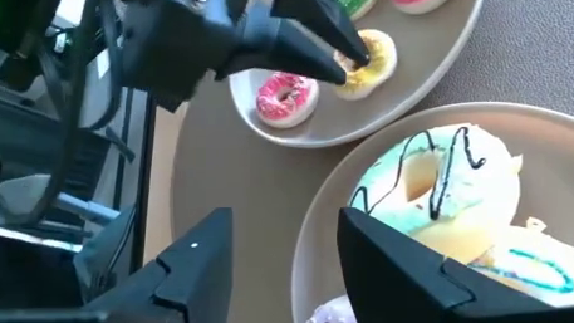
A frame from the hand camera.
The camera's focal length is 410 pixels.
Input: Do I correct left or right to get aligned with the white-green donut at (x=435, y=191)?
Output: right
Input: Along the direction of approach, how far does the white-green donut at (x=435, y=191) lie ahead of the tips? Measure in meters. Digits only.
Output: 0.066
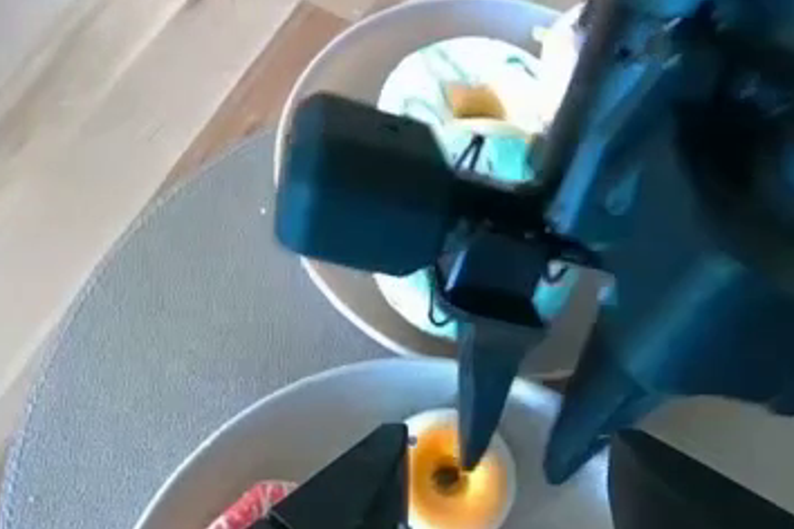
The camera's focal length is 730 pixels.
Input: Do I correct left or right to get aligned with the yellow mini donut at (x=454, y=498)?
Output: left
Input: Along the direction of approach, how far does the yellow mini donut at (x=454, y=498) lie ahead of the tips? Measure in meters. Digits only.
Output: 0.122
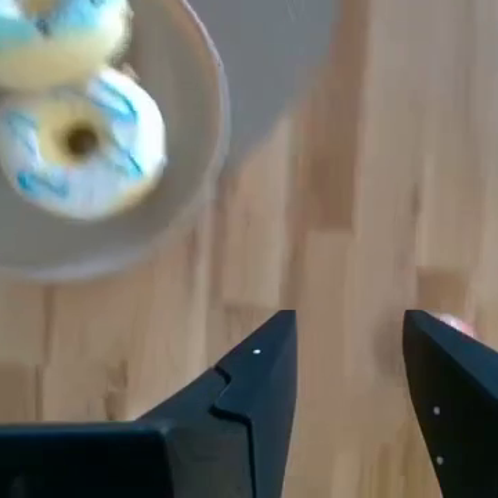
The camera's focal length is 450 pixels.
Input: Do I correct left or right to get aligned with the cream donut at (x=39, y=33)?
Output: left
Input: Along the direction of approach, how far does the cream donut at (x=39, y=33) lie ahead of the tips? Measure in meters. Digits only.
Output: 0.129
